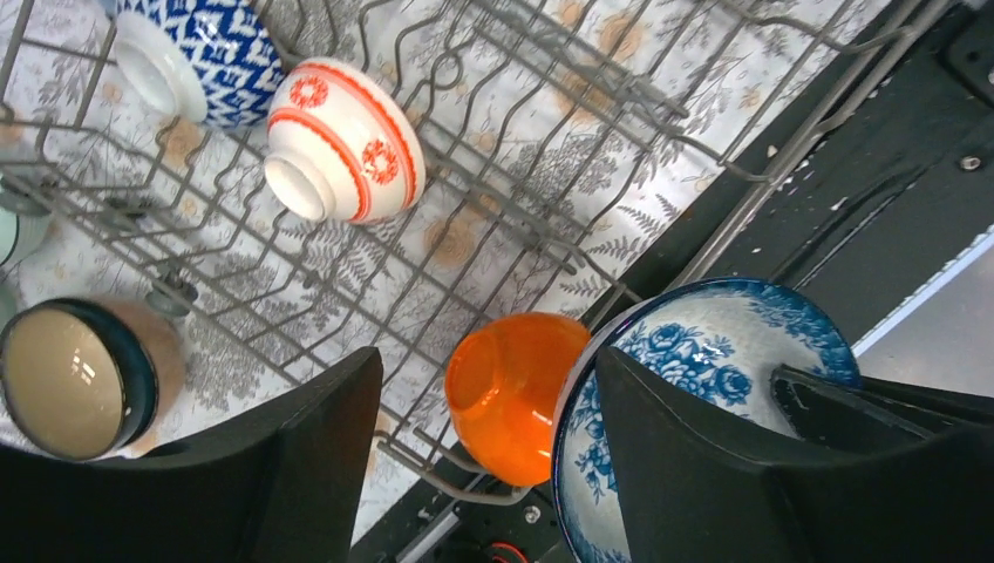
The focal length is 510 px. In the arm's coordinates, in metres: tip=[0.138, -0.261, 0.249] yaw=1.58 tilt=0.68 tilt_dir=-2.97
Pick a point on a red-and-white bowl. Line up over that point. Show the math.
Red-and-white bowl: at (342, 164)
Where the gripper would land: (537, 249)
Error right in the picture ≈ -0.110 m
Error up in the picture ≈ 0.059 m
Picture right, in the arm's axes = (cos(yaw), sin(yaw)) = (cos(1.58), sin(1.58)) = (-0.009, 1.000)
Picture up, in the arm's axes = (-sin(yaw), cos(yaw)) = (-1.000, -0.009)
Move = error right × picture right + error up × picture up = -0.110 × (-0.009, 1.000) + 0.059 × (-1.000, -0.009) = (-0.058, -0.111) m
Goal = tip + move = (0.138, -0.261) + (-0.058, -0.111) = (0.080, -0.372) m
Distance to move = √((-0.058)² + (-0.111)²) = 0.125 m
Lined up before moving (within 0.02 m)? 0.125 ≥ 0.02, so no
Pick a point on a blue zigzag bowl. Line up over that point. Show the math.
Blue zigzag bowl: at (195, 52)
Where the gripper would land: (537, 249)
Error right in the picture ≈ -0.201 m
Error up in the picture ≈ 0.125 m
Picture right, in the arm's axes = (cos(yaw), sin(yaw)) = (cos(1.58), sin(1.58)) = (-0.009, 1.000)
Picture up, in the arm's axes = (-sin(yaw), cos(yaw)) = (-1.000, -0.009)
Move = error right × picture right + error up × picture up = -0.201 × (-0.009, 1.000) + 0.125 × (-1.000, -0.009) = (-0.123, -0.202) m
Goal = tip + move = (0.138, -0.261) + (-0.123, -0.202) = (0.015, -0.463) m
Distance to move = √((-0.123)² + (-0.202)²) = 0.237 m
Lined up before moving (within 0.02 m)? 0.237 ≥ 0.02, so no
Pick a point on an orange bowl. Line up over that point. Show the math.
Orange bowl: at (512, 363)
Where the gripper would land: (537, 249)
Error right in the picture ≈ -0.009 m
Error up in the picture ≈ -0.055 m
Picture right, in the arm's axes = (cos(yaw), sin(yaw)) = (cos(1.58), sin(1.58)) = (-0.009, 1.000)
Picture up, in the arm's axes = (-sin(yaw), cos(yaw)) = (-1.000, -0.009)
Move = error right × picture right + error up × picture up = -0.009 × (-0.009, 1.000) + (-0.055) × (-1.000, -0.009) = (0.055, -0.009) m
Goal = tip + move = (0.138, -0.261) + (0.055, -0.009) = (0.193, -0.270) m
Distance to move = √(0.055² + (-0.009)²) = 0.056 m
Lined up before moving (within 0.02 m)? 0.056 ≥ 0.02, so no
